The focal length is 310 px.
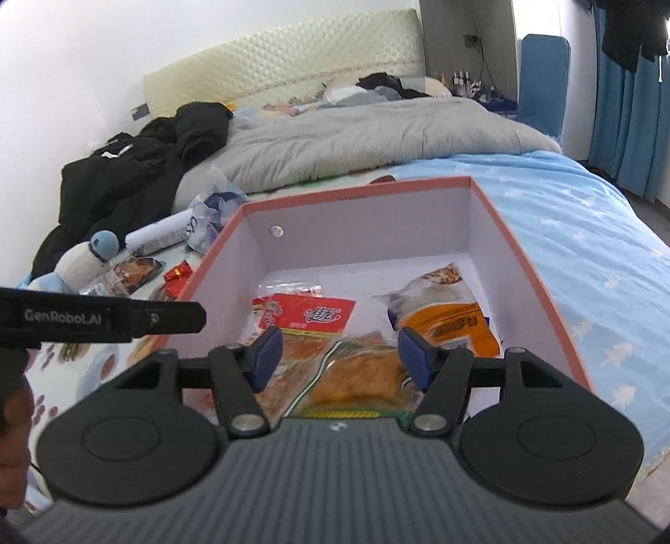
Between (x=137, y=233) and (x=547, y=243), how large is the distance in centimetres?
76.3

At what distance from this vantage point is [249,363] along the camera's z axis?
0.090m

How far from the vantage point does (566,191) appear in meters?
0.506

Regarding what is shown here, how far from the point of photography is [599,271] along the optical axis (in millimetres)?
325

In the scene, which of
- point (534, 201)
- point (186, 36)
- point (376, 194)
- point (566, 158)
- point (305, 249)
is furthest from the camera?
point (186, 36)

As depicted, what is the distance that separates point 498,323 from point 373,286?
0.549ft

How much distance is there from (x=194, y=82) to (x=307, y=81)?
0.721 m

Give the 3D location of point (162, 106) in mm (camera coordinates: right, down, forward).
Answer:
(-1171, -1000, 1628)

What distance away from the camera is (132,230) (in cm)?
63.0

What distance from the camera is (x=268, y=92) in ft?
5.483

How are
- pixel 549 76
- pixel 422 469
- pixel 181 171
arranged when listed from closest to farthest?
1. pixel 422 469
2. pixel 181 171
3. pixel 549 76

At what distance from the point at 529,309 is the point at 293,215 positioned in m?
0.305

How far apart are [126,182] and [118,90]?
5.616 ft

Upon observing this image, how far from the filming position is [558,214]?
17.64 inches

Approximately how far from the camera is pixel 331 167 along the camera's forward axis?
0.692 meters

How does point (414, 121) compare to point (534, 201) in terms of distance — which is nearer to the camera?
point (534, 201)

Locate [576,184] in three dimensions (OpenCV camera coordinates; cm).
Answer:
(51.6, -16.2, 51.9)

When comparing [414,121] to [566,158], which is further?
[414,121]

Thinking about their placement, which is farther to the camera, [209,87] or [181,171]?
[209,87]

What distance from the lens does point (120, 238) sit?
613 mm

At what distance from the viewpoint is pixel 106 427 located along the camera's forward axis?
4.4 cm

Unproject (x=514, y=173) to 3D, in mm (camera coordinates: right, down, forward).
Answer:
(380, -186, 583)

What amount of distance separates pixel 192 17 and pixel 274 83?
2.553ft
